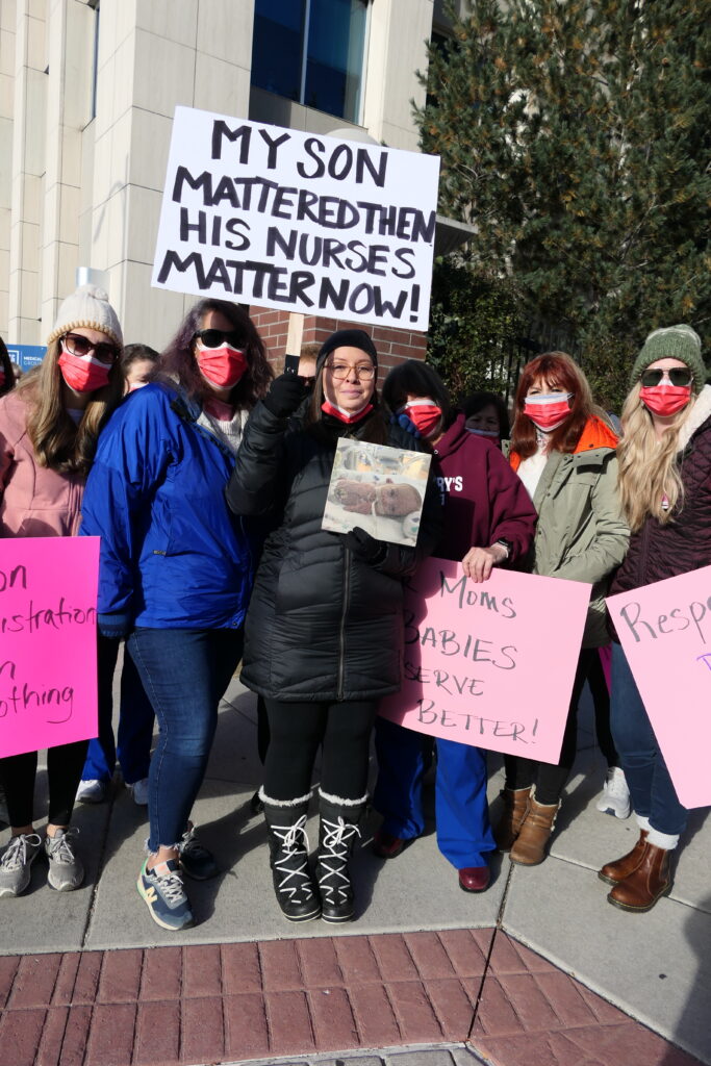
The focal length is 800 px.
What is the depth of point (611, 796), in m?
3.88
